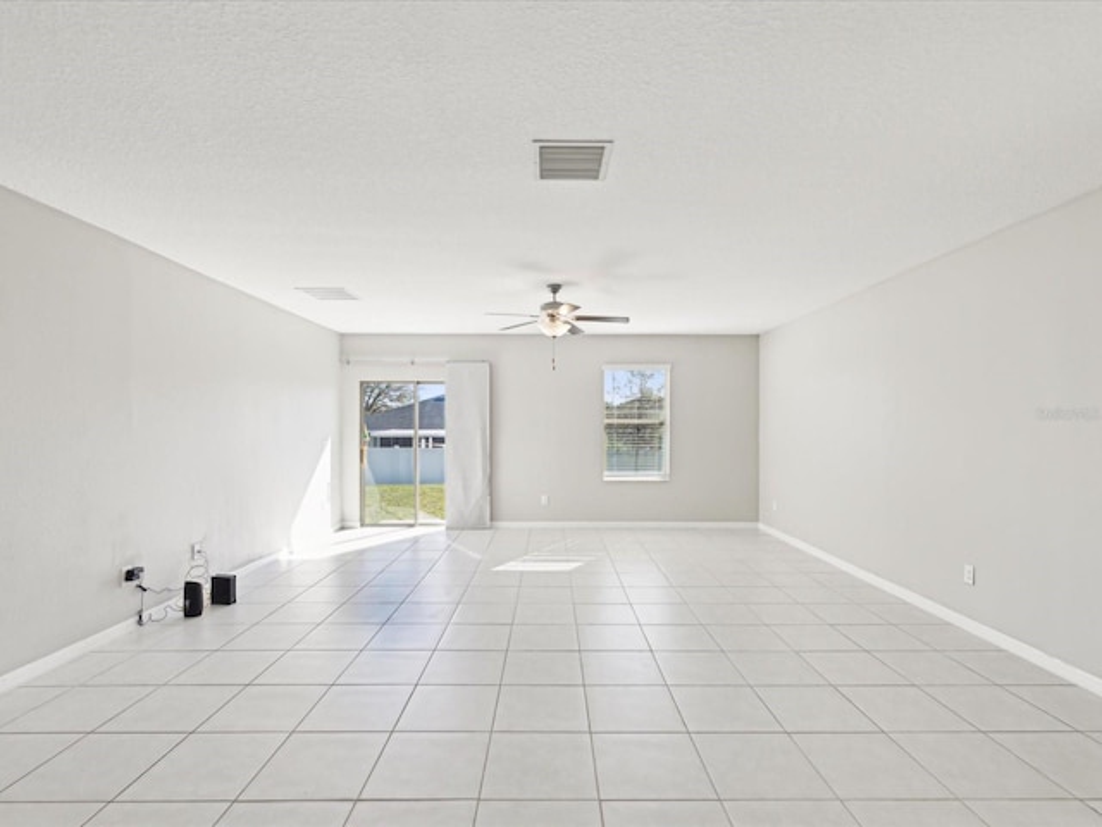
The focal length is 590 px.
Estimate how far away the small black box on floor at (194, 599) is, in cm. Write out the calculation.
Opposite edges: (192, 580), (192, 617)
Physical span ≈ 27.6 cm
Apparent span = 617 - 580 = 37 px
Distance from the camera = focal length * physical span / apparent span = 590 * 27.6 / 37 = 440.1 cm
